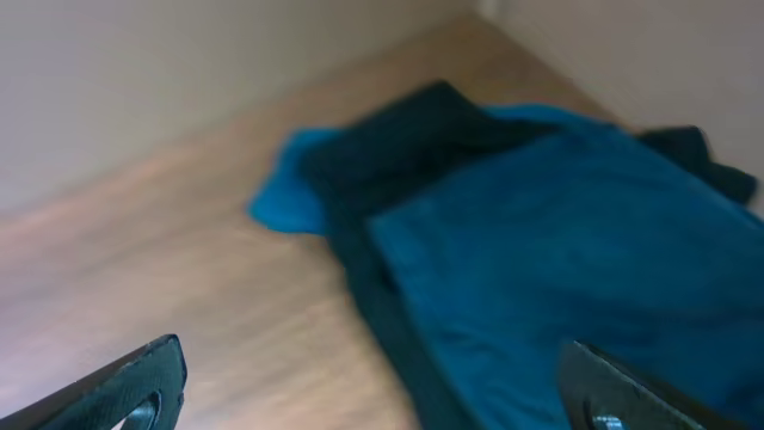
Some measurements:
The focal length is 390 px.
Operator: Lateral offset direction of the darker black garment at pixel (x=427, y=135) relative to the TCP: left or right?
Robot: right
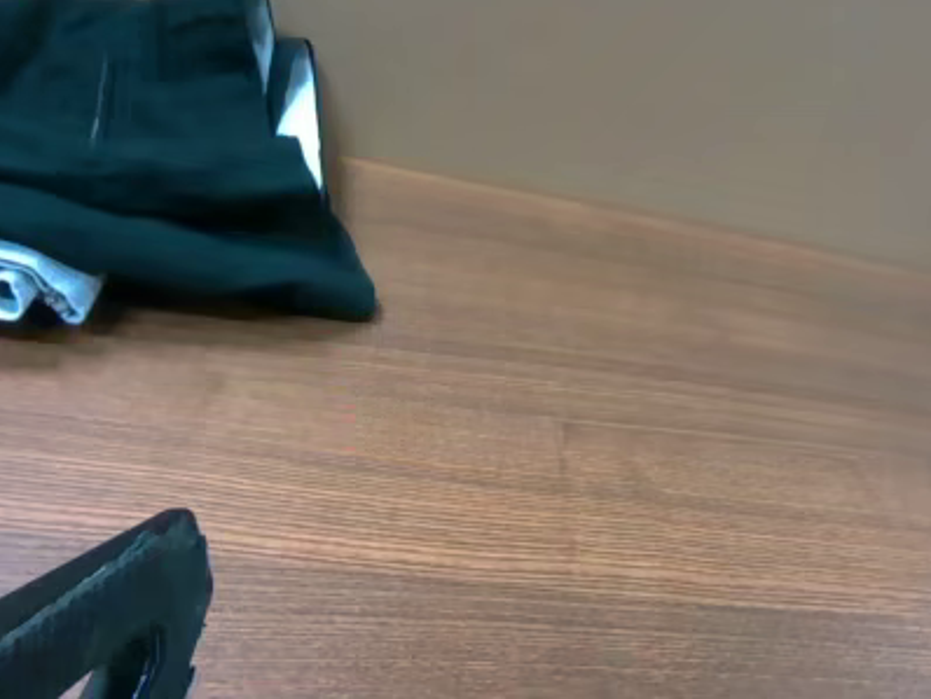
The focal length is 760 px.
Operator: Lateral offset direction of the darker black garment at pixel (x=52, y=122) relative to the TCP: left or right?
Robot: left
